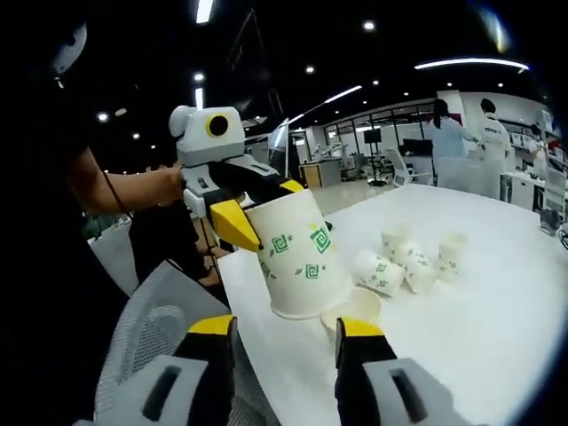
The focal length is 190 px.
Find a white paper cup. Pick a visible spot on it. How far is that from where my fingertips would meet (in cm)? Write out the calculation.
Where the fingertips would meet: pixel (300, 303), depth ~ 12.8 cm
White paper cup: pixel (306, 275), depth ~ 12.9 cm
Forward = object depth - fingertip depth = 12.9 - 12.8 = 0.1 cm
Right of the fingertips ~ 0.4 cm
Down from the fingertips ~ -2.1 cm
Straight-line distance = sqrt(forward**2 + right**2 + down**2) = sqrt(0.1**2 + 0.4**2 + (-2.1)**2) = 2.1 cm
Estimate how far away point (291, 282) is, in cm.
13.1
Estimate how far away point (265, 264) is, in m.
0.14
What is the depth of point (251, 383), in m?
0.20
